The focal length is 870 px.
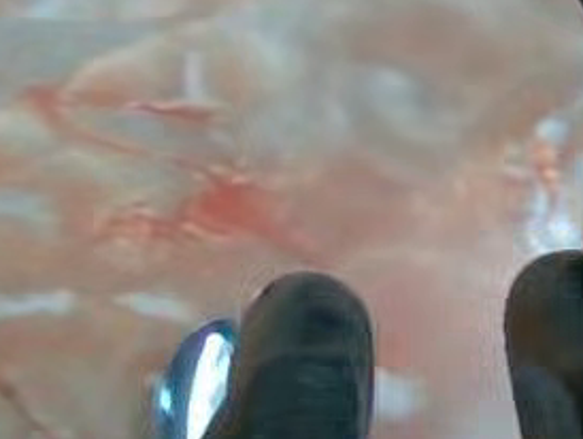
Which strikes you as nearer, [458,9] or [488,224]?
[488,224]

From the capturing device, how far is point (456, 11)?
36.7 cm

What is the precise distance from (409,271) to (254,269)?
0.049 meters

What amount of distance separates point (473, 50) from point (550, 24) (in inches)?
1.67

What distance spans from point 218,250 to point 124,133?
0.063 m

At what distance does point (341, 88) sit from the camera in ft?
1.081

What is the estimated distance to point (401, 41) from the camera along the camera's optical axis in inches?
13.81

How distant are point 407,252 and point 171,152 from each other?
8.9cm

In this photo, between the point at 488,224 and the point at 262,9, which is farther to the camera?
the point at 262,9

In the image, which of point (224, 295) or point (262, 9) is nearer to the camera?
point (224, 295)

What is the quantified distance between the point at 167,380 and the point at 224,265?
2.10 inches

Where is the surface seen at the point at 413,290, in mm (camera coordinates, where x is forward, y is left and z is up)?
(265, -38, -22)

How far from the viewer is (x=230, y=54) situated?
0.340 metres

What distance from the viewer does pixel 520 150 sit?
309 mm

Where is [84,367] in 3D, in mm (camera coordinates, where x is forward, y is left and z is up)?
(244, 58, -41)

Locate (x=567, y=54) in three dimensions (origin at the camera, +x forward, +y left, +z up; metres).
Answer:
(0.350, -0.114, 0.068)

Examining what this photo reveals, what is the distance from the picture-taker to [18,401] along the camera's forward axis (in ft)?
0.775

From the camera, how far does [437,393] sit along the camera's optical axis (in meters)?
0.240

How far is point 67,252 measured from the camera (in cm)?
27.1

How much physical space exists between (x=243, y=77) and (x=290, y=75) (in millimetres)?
18

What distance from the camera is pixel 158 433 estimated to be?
22.0 cm
